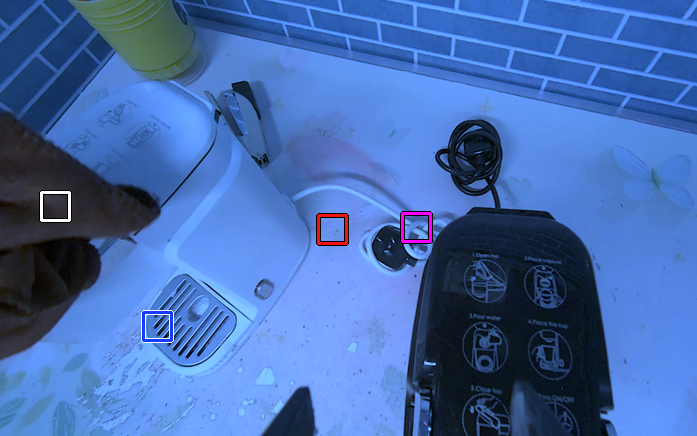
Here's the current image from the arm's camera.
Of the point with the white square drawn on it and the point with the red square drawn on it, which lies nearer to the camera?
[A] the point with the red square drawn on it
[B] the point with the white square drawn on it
[B]
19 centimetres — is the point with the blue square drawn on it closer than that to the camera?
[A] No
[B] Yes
[A]
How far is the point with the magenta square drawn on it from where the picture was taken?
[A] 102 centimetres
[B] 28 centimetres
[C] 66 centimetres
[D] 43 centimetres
[D]
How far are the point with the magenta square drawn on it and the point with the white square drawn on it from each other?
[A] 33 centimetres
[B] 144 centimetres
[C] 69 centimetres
[A]
